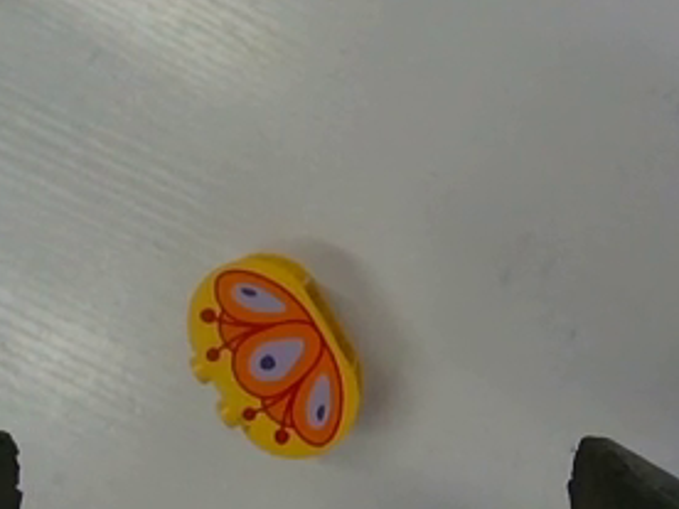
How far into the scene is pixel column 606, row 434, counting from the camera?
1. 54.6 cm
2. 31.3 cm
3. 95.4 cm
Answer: 2
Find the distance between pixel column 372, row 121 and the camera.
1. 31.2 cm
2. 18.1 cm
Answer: 1
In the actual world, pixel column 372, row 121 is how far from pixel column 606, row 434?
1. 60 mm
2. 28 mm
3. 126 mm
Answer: 3
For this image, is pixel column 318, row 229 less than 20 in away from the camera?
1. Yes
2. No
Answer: 1
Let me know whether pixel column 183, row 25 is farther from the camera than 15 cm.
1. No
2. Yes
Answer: 2
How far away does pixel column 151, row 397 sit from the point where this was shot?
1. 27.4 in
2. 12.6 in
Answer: 2
